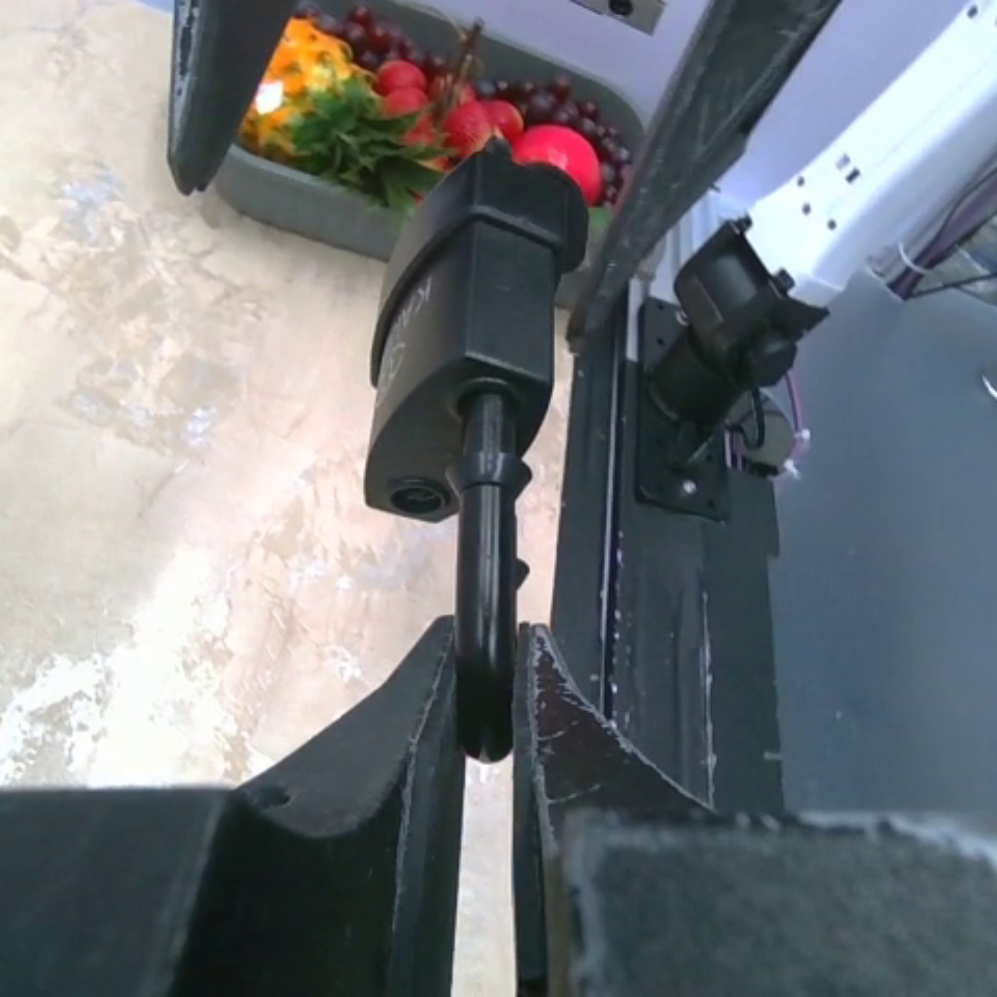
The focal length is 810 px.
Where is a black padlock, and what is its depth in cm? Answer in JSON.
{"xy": [484, 254], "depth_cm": 14.2}
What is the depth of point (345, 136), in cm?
50.9
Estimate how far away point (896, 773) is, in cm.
51.1
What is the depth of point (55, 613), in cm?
38.8
